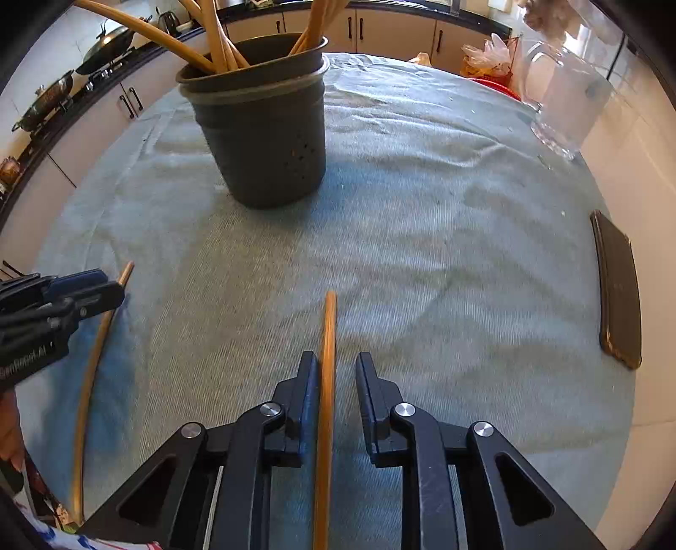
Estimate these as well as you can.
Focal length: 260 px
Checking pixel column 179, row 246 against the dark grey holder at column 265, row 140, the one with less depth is the dark grey holder at column 265, row 140.
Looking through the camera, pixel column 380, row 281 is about 14.4 centimeters away.
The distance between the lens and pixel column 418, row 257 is 14.8 centimeters.
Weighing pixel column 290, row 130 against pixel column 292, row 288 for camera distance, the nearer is pixel column 290, row 130.
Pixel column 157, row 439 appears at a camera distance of 10.9 centimeters.
